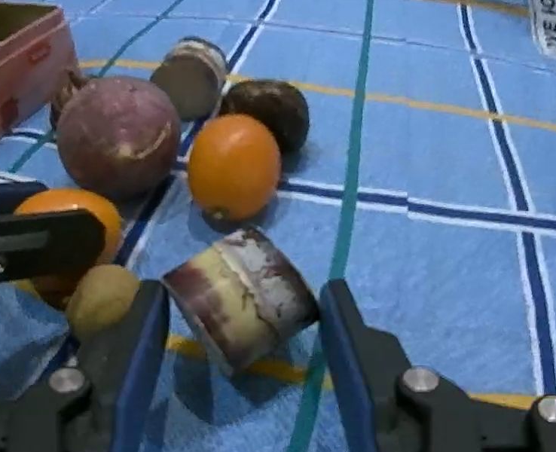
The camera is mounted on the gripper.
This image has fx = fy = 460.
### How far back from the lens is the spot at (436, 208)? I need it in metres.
0.181

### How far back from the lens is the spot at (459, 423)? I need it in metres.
0.070

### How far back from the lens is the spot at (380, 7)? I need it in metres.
0.322

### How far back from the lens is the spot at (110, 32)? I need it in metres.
0.302

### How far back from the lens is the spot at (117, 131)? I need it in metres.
0.154

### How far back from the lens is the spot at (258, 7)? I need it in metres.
0.326

